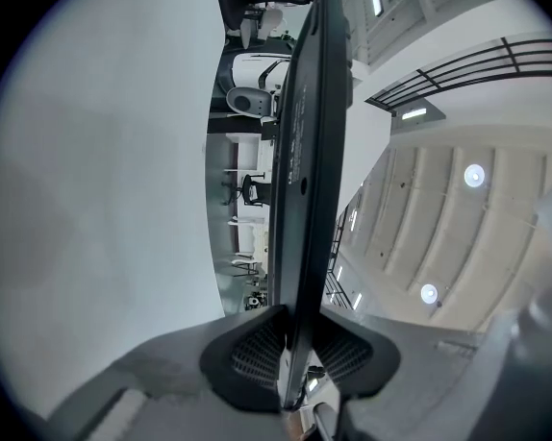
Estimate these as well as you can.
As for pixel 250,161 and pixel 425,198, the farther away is pixel 425,198.
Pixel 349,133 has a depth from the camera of 8.9 ft.
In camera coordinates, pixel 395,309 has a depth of 12.0 ft.
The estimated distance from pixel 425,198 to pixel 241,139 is 19.8 ft.
